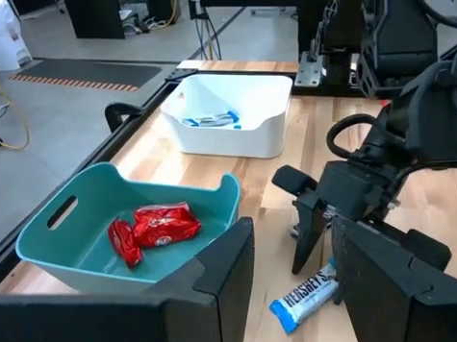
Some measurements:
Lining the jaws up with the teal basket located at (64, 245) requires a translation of 24 centimetres to the left and 14 centimetres down.
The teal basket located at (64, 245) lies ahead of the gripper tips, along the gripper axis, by 20 centimetres.
